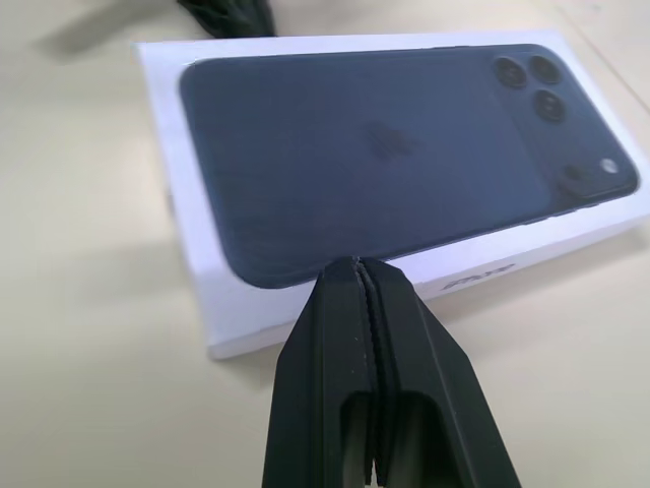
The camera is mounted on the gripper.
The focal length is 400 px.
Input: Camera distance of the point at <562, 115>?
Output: around 15 cm
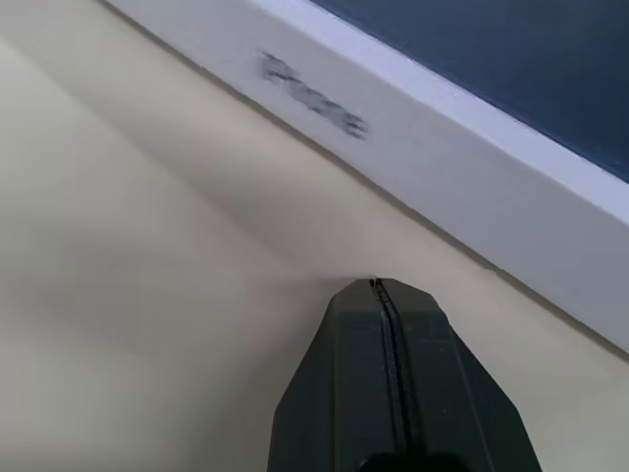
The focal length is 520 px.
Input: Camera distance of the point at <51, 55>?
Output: around 12 cm
